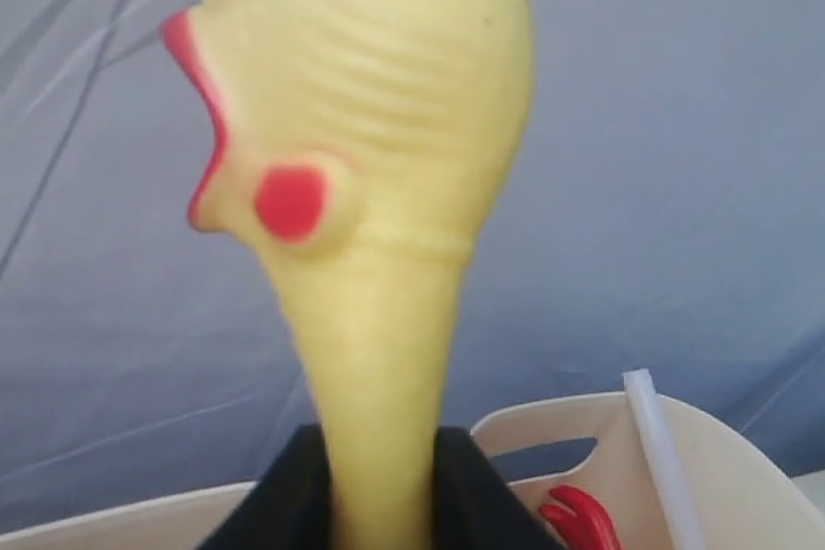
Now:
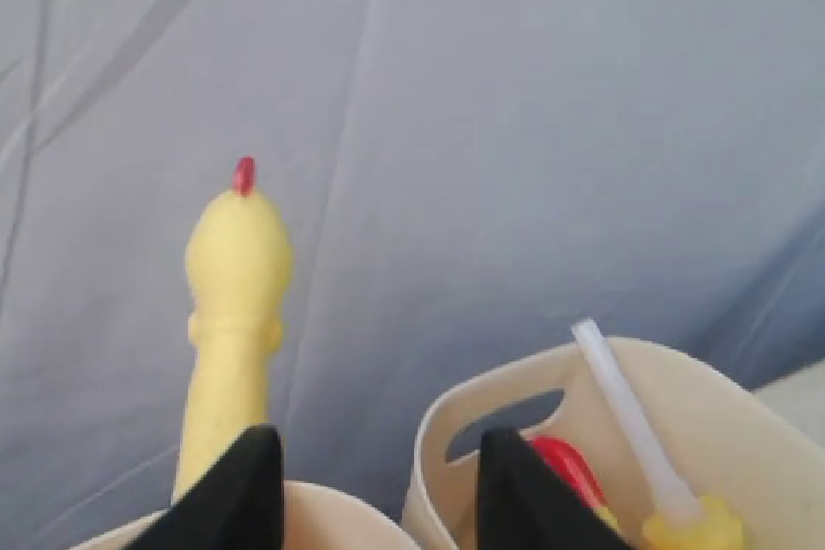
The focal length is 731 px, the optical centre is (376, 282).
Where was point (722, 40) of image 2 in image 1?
[806, 122]
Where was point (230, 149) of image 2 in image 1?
hidden
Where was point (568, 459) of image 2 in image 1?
[596, 518]
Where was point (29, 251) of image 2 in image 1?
[68, 173]
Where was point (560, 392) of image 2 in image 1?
[593, 442]
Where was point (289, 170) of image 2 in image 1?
hidden
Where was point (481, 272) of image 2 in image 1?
[512, 304]
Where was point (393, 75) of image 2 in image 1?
hidden
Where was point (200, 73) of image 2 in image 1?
hidden
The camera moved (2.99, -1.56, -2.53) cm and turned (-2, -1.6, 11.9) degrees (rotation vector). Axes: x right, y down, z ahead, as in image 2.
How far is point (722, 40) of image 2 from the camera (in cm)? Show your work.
In image 1: (806, 122)
Lens distortion: small
With the camera's turn undone = (806, 122) rotated by (2, 1.6, -11.9) degrees = (792, 2)
Parallax in x = 792 - 722 = 70 px
Pixels from centre = 792 - 376 = 416 px
Depth = (focal length * move right - pixels from centre * move ahead) / parallax = (731 * 2.99 - 416 * (-2.53)) / 70 = (2185.69 - (-1052.48)) / 70 = 3238.17 / 70 = 46.3 cm
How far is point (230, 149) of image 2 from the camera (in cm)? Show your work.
In image 1: hidden, so can't triangulate
Estimated depth ≈ 35.0 cm
